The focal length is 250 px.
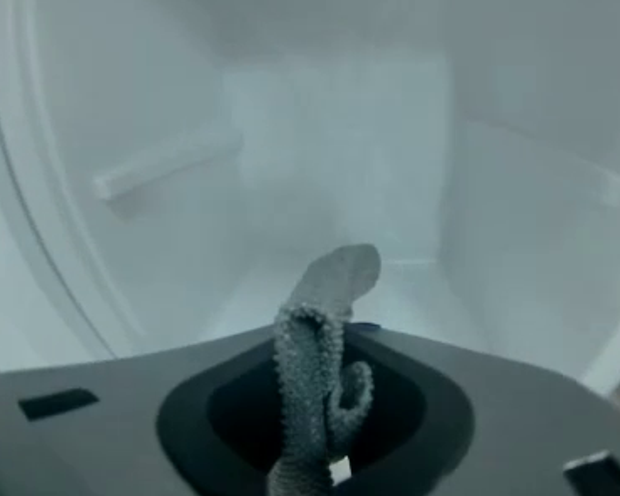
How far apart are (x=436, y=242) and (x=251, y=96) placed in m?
0.214

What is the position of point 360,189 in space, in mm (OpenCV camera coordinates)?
(43, -50, 211)

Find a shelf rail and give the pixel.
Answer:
(162, 165)

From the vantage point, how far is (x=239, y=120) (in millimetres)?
195

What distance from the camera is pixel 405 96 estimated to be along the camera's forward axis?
16.9cm

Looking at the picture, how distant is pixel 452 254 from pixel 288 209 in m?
0.161

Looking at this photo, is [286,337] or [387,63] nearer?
[286,337]

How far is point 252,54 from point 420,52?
13.7 cm

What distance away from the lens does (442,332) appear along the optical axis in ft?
0.689

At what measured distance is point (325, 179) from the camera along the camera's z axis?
0.212m

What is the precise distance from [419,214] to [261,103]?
0.554 ft

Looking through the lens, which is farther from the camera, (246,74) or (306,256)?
(306,256)

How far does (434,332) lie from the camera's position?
21.2cm

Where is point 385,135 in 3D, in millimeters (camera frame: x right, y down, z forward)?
(62, -90, 186)

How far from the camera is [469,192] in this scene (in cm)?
18.9

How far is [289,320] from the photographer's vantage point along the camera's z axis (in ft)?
0.288

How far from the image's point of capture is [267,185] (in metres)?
0.222

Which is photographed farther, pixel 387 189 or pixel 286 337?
pixel 387 189

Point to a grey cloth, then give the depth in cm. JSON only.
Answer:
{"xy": [308, 417], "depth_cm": 9.4}
